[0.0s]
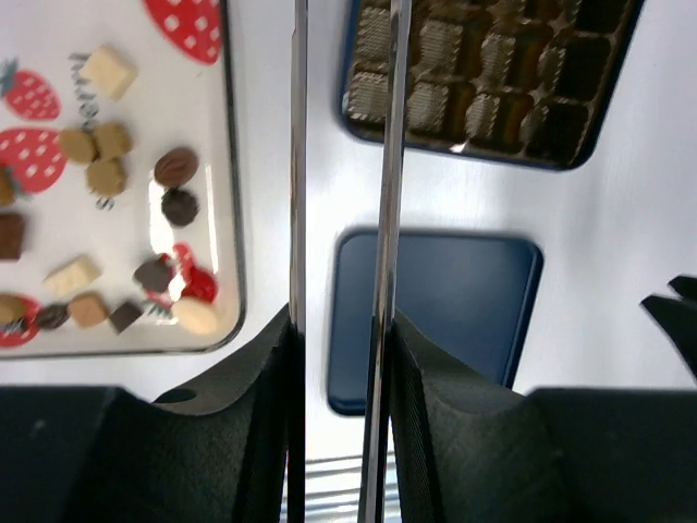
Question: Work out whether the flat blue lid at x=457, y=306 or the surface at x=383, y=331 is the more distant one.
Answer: The flat blue lid at x=457, y=306.

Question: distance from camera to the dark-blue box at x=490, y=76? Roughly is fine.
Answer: 29 centimetres.

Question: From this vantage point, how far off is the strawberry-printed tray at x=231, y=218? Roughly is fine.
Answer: 34 centimetres.

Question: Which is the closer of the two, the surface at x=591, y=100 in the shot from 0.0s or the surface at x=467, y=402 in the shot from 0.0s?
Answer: The surface at x=467, y=402 in the shot from 0.0s.

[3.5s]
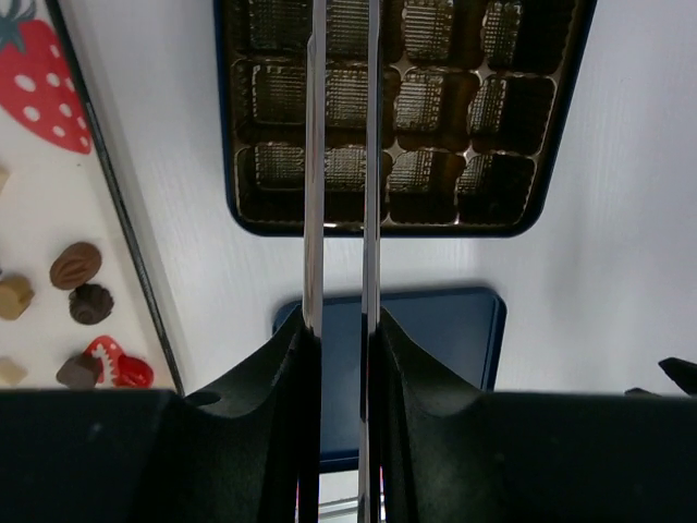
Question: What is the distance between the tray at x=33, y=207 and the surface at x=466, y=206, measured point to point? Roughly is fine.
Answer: 28 centimetres.

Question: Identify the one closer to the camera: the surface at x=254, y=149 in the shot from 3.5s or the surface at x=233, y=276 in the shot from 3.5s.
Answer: The surface at x=254, y=149 in the shot from 3.5s.

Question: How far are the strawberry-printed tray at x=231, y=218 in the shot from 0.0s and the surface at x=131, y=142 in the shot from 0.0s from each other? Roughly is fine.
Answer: 9 centimetres.

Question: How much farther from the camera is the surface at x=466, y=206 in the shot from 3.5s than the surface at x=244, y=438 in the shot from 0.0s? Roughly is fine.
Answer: 21 centimetres.

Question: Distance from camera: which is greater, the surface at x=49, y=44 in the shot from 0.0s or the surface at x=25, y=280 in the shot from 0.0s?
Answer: The surface at x=25, y=280 in the shot from 0.0s.

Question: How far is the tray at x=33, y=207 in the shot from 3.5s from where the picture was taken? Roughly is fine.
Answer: 27 centimetres.

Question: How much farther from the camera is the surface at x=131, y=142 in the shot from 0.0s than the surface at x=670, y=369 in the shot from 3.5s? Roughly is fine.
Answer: 5 centimetres.

